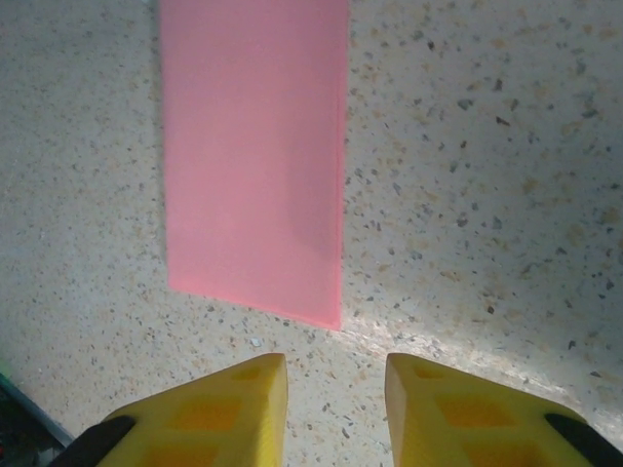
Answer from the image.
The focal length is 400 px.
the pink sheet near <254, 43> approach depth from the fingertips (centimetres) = 10.7
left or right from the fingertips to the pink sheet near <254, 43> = left
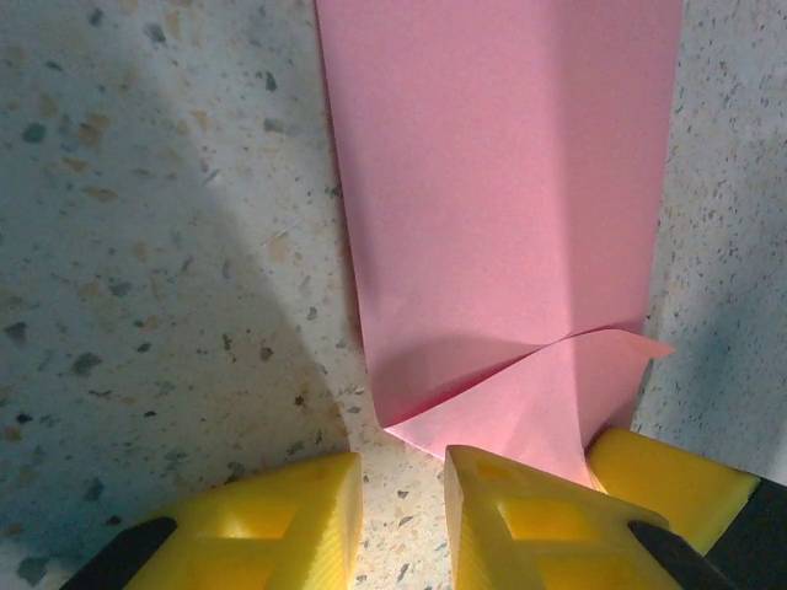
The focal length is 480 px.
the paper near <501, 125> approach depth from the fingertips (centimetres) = 3.1
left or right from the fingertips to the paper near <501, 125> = right
